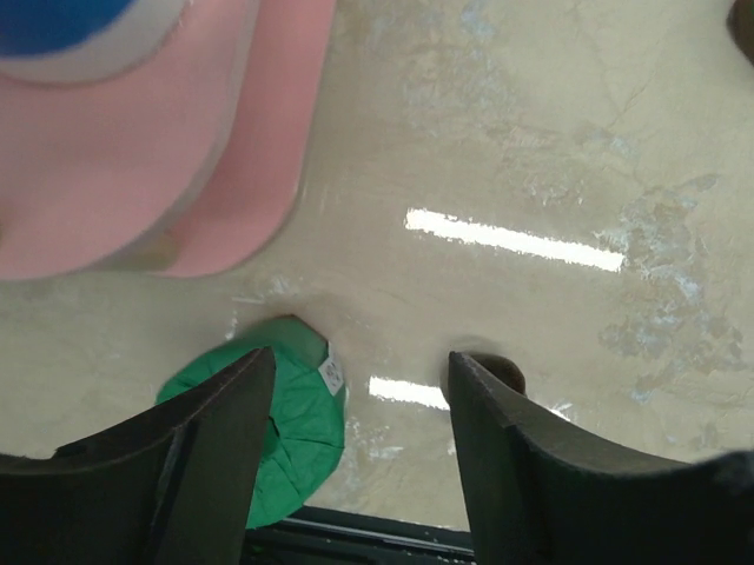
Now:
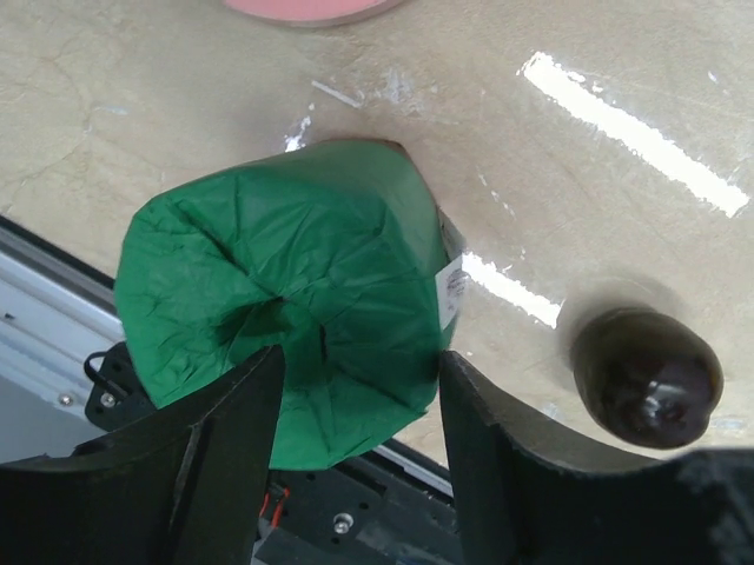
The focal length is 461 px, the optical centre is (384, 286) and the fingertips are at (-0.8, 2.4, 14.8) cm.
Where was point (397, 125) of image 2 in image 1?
[288, 304]
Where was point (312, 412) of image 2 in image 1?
[280, 469]
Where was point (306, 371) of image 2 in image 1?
[270, 446]
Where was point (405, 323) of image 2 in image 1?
[312, 398]
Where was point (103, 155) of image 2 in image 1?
[107, 388]
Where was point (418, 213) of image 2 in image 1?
[306, 345]
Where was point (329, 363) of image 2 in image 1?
[281, 436]
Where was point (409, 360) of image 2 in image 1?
[322, 417]
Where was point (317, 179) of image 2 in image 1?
[246, 343]
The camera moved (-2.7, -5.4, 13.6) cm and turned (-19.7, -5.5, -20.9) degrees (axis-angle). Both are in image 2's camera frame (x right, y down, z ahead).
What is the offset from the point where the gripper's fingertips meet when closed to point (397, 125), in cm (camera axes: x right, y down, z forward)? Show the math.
In image 1: (288, 304)
Lens distortion: small
Without the rotation = (288, 304) rotated by (19.7, 5.5, 20.9) degrees = (358, 116)
Parallax in x = 358 - 397 = -39 px
Pixels from centre = 358 - 384 = -26 px
Depth = (focal length * move right - pixels from centre * move ahead) / parallax = (461 * (-2.7) - (-26) * 13.6) / (-39) = (-1244.7 - (-353.6)) / (-39) = -891.1 / (-39) = 22.8 cm
Right of the camera = (x - centre x) * depth / focal length = (397 - 384) * 22.8 / 461 = 0.6 cm
Down from the camera = (y - centre y) * depth / focal length = (125 - 286) * 22.8 / 461 = -8.0 cm
Offset = (right, down, depth) - fingertips = (0.6, -8.0, 22.8) - (-0.8, 2.4, 14.8) = (1.4, -10.4, 8.0) cm
Would closing now pinch that exact spot? no
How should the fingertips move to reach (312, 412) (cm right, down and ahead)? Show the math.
In image 1: (280, 469)
Lens distortion: small
Without the rotation = (280, 469) rotated by (19.7, 5.5, 20.9) degrees = (304, 266)
Parallax in y = 266 - 412 = -146 px
Pixels from centre = 266 - 286 = -20 px
Depth = (focal length * move down - pixels from centre * move ahead) / parallax = (461 * (-5.4) - (-20) * 13.6) / (-146) = (-2489.4 - (-272)) / (-146) = -2217.4 / (-146) = 15.2 cm
Right of the camera = (x - centre x) * depth / focal length = (312 - 384) * 15.2 / 461 = -2.4 cm
Down from the camera = (y - centre y) * depth / focal length = (412 - 286) * 15.2 / 461 = 4.2 cm
Offset = (right, down, depth) - fingertips = (-2.4, 4.2, 15.2) - (-0.8, 2.4, 14.8) = (-1.6, 1.8, 0.4) cm
Would closing now pinch that exact spot? maybe
